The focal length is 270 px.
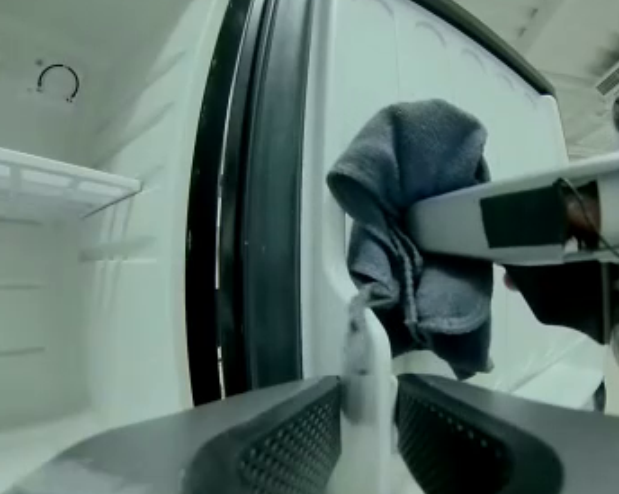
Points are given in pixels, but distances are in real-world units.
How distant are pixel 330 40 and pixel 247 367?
6.87 inches

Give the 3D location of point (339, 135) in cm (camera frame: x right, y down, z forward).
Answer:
(1.4, -5.5, 12.8)

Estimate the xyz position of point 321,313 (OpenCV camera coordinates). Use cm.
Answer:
(0.5, 3.0, 12.0)

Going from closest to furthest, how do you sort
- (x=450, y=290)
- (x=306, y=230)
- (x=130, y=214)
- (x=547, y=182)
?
(x=547, y=182)
(x=450, y=290)
(x=306, y=230)
(x=130, y=214)

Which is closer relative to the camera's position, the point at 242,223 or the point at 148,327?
the point at 242,223

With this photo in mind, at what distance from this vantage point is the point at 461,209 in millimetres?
94

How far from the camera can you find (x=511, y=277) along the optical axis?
0.399 ft

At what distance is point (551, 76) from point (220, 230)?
333.6cm

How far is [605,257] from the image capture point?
2.30 inches

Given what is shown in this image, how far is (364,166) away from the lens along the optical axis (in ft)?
0.35

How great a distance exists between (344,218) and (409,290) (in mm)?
45

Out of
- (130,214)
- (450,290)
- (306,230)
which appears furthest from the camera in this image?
(130,214)

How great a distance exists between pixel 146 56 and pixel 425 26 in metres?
0.24

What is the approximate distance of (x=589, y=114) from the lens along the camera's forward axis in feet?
6.57

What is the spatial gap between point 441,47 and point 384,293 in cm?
23.0

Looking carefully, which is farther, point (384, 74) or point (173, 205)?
point (384, 74)

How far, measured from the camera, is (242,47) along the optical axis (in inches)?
5.15

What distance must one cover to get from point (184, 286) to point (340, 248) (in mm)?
86

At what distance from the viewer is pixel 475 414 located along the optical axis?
63mm

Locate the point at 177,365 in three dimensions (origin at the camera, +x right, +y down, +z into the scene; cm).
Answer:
(-7.2, 6.3, 13.7)

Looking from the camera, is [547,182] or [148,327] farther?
[148,327]

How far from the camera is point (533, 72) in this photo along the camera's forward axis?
238mm

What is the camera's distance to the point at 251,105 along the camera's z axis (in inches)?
4.90
